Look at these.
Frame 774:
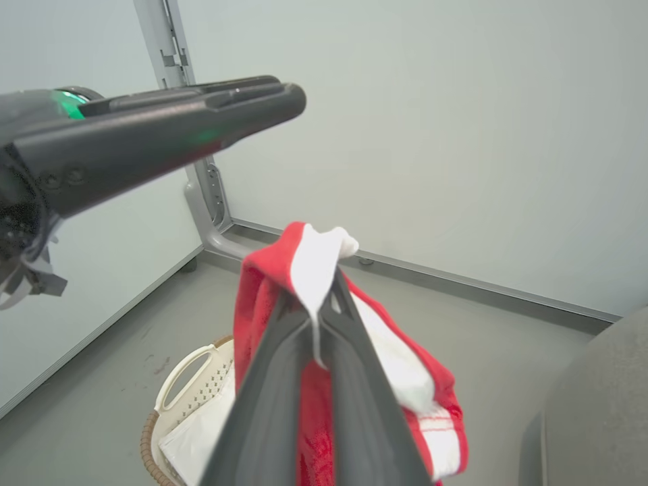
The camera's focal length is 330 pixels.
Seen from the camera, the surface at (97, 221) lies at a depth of 22.3 inches.
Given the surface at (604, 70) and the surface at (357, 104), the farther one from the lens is the surface at (357, 104).
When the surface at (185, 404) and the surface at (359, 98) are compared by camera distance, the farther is the surface at (359, 98).
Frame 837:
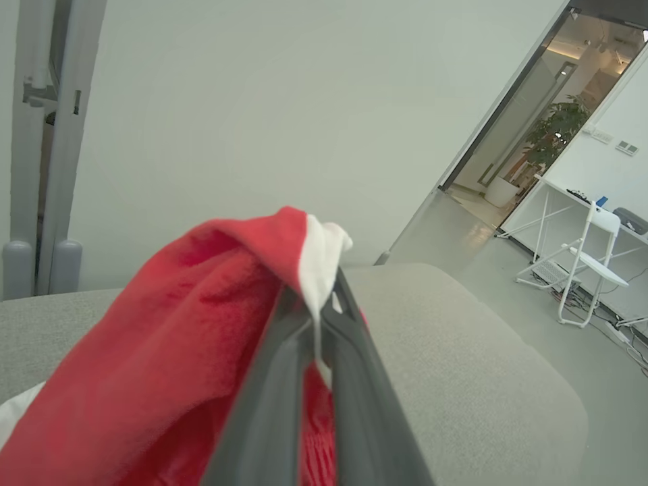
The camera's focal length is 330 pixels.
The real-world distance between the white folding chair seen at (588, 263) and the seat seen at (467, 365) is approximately 88.0 inches.
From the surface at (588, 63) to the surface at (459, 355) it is 171.9 inches.
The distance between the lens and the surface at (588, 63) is 137.8 inches.
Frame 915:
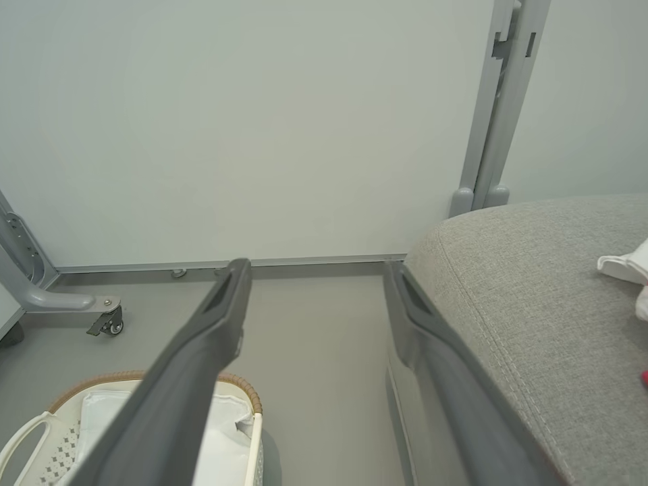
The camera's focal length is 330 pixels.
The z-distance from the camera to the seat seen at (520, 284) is 11.3 inches.
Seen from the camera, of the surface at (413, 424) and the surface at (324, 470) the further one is the surface at (324, 470).
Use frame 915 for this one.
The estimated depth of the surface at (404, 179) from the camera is 25.2 inches.
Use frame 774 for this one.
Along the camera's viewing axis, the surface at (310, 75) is 23.8 inches out.
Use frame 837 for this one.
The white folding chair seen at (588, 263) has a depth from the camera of 88.4 inches.
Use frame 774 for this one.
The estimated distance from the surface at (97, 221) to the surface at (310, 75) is 18.4 inches.
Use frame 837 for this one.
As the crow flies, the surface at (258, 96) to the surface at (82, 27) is 10.4 inches.
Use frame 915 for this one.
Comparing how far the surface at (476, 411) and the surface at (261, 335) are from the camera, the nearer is the surface at (476, 411).
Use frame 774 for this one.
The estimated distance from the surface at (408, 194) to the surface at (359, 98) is 7.9 inches.
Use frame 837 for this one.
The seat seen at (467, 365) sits 23.2 inches from the camera.
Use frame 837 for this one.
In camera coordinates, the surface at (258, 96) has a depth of 22.4 inches.
